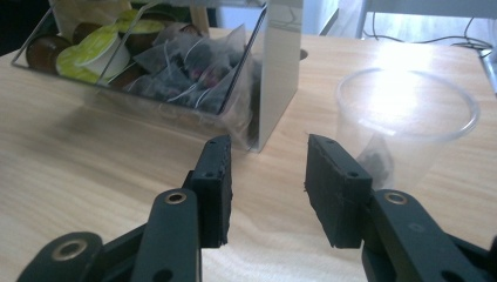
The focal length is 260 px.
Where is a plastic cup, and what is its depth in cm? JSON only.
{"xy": [408, 112], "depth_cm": 16.1}
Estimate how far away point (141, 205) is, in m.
0.216
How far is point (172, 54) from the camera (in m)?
0.253
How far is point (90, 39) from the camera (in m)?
0.254
